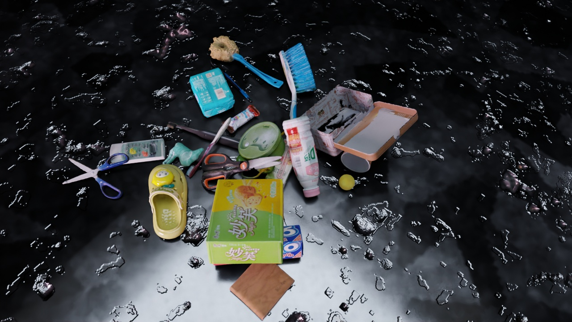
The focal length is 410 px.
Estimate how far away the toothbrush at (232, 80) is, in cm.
118.1
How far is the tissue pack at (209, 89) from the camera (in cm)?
113.4
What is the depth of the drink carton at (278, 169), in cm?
105.0
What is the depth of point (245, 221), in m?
0.88
